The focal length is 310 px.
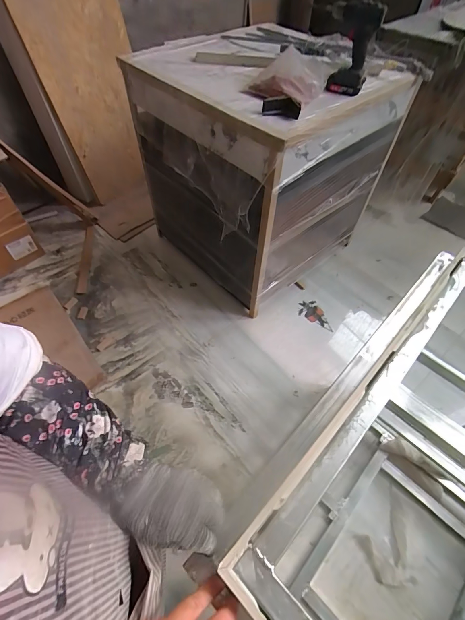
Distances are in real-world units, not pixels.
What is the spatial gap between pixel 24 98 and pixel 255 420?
199.9cm

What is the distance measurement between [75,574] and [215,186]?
1151 millimetres

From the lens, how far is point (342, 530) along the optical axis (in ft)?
3.421

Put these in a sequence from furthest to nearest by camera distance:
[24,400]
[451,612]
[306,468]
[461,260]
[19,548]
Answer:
[451,612] → [461,260] → [306,468] → [24,400] → [19,548]

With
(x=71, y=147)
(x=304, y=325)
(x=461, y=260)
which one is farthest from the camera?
(x=71, y=147)

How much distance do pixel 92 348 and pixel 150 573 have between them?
122.5 cm

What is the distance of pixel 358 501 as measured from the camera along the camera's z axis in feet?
3.557

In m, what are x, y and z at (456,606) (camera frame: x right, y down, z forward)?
(0.685, 0.906, 0.941)

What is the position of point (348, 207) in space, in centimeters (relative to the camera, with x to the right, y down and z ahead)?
(56.1, -49.9, 148.0)

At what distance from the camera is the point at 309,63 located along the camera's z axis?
1104mm

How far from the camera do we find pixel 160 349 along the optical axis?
1.419 metres

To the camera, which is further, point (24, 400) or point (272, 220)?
point (272, 220)

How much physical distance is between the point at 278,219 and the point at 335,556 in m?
1.165

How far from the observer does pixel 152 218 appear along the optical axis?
182.3cm

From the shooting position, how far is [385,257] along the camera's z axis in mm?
1841

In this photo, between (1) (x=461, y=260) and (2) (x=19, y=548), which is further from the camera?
(1) (x=461, y=260)

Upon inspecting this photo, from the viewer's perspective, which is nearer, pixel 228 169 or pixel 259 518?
pixel 259 518

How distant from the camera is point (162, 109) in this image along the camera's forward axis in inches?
44.38

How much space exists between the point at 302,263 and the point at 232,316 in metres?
0.450

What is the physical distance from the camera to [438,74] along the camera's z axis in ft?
5.065

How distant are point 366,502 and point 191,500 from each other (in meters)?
1.012

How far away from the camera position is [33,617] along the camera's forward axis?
190 mm

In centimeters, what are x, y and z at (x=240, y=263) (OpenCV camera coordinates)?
(3.4, -20.7, 135.7)
